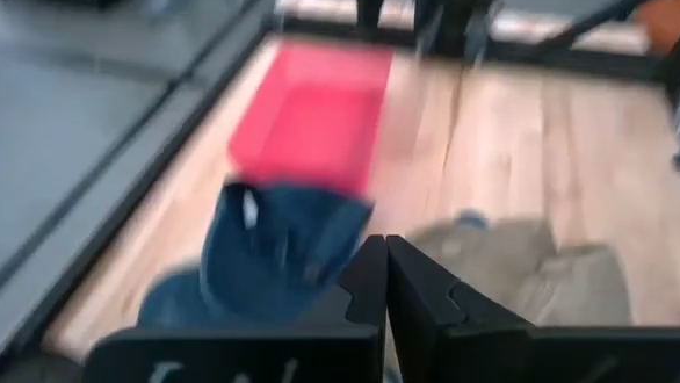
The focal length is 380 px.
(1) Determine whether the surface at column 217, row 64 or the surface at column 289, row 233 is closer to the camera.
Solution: the surface at column 289, row 233
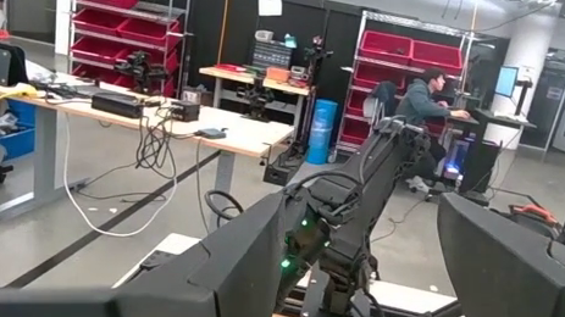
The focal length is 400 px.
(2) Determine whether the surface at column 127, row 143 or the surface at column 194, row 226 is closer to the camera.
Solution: the surface at column 194, row 226
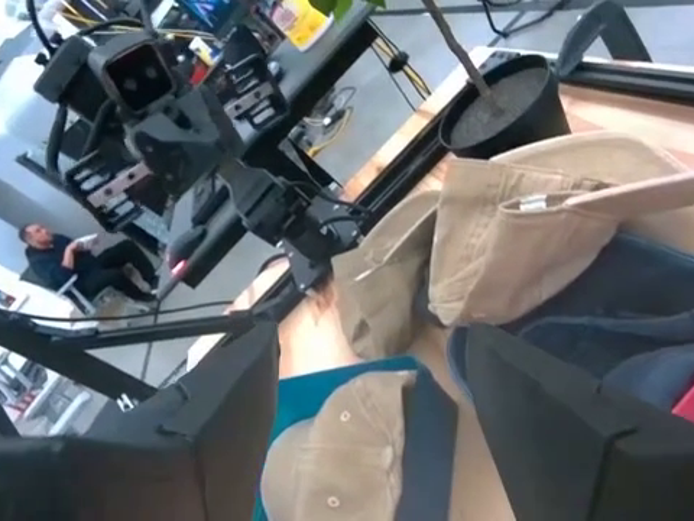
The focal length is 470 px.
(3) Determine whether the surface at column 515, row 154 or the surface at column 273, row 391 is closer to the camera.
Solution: the surface at column 273, row 391
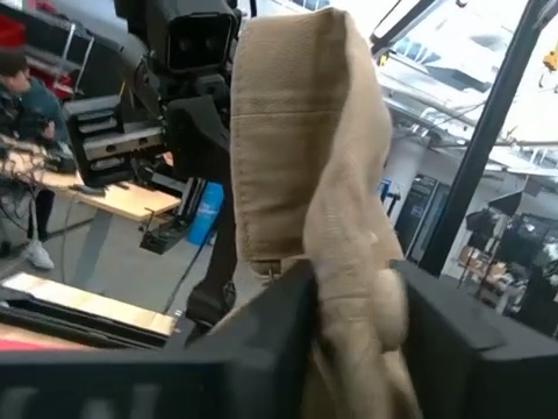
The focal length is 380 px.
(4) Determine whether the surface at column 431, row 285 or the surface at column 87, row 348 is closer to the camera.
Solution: the surface at column 431, row 285
